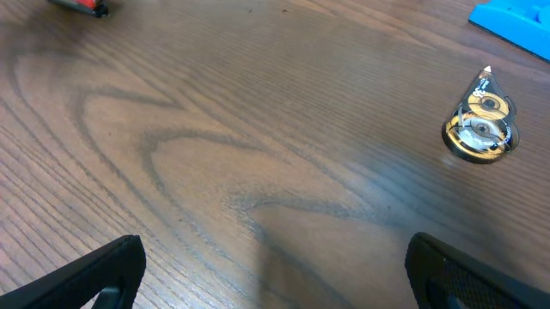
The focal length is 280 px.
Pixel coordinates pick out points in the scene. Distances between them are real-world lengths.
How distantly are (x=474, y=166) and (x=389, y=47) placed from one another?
137mm

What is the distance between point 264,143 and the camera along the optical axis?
223mm

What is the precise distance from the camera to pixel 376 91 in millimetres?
245

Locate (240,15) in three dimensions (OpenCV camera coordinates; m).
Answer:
(-0.036, -0.154, 0.308)

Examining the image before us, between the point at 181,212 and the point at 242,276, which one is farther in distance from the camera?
the point at 181,212

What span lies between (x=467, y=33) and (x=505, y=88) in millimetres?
74

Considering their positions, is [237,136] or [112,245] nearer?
[112,245]

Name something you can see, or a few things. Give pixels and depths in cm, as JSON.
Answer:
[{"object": "tape dispenser", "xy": [479, 127], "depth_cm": 20.7}]

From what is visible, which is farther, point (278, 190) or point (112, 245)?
point (278, 190)

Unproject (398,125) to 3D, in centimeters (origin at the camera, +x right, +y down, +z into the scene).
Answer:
(10.2, -2.2, 22.6)

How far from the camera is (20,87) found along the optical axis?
26.8 cm

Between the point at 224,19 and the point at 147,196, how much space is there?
21.0cm

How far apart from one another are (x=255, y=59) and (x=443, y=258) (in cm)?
23.9

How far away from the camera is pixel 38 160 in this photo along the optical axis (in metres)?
0.225

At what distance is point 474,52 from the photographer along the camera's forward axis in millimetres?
264

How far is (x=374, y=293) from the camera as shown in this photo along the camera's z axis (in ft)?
0.548

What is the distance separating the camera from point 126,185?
8.28 inches

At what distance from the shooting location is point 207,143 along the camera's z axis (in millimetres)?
226
